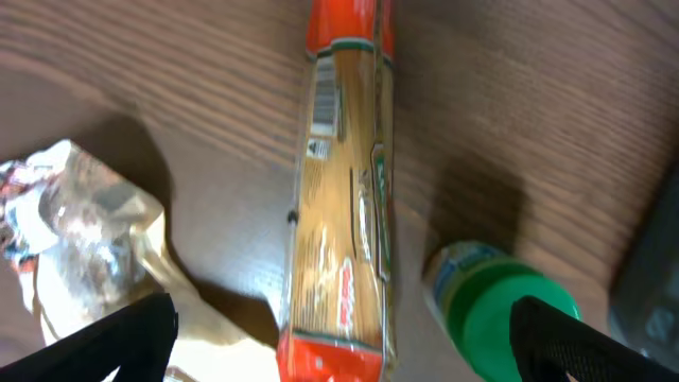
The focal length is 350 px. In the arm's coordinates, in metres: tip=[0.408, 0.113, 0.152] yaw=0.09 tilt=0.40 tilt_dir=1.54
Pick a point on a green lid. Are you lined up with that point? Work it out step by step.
Green lid: pixel (484, 346)
Where the gripper would land: (329, 236)
Offset right in the image ≈ 0.082 m
Offset up in the image ≈ -0.052 m
Image right, in the arm's axes = (cos(yaw), sin(yaw)) = (cos(0.09), sin(0.09)) = (0.996, 0.090)
Image up, in the arm's axes = (-sin(yaw), cos(yaw)) = (-0.090, 0.996)
Move = offset right × image right + offset up × image up = 0.082 × (0.996, 0.090) + (-0.052) × (-0.090, 0.996) = (0.086, -0.044) m
New position = tip + move = (0.408, 0.113) + (0.086, -0.044) = (0.494, 0.069) m
Distance to move = √(0.086² + (-0.044)²) = 0.097 m
Lined up (within 0.02 m)? 0.097 ≥ 0.02, so no
